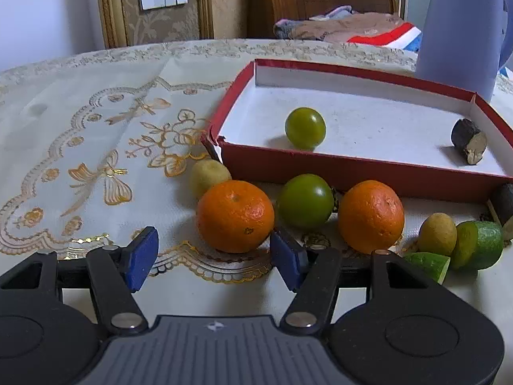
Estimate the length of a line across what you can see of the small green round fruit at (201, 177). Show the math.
Real size ~ 2.6 cm
Edges: (190, 185), (223, 164)
Size in pixels = sqrt((223 - 190)**2 + (185 - 164)**2) = 39 px
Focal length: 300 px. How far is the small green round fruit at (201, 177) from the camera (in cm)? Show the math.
Depth = focal length * real size / size in pixels = 300 * 2.6 / 39 = 20.0 cm
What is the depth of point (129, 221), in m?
0.189
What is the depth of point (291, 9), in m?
1.122
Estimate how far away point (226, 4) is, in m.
1.054
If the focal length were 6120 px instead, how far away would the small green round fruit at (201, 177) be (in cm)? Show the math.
Depth = focal length * real size / size in pixels = 6120 * 2.6 / 39 = 408.0 cm
